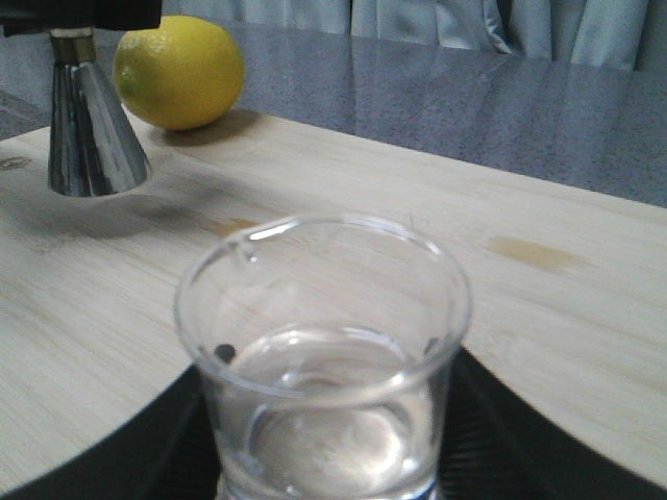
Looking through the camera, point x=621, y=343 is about 0.155 metres away.
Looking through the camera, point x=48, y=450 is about 0.126 metres away.
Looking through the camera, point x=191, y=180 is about 0.254 metres away.
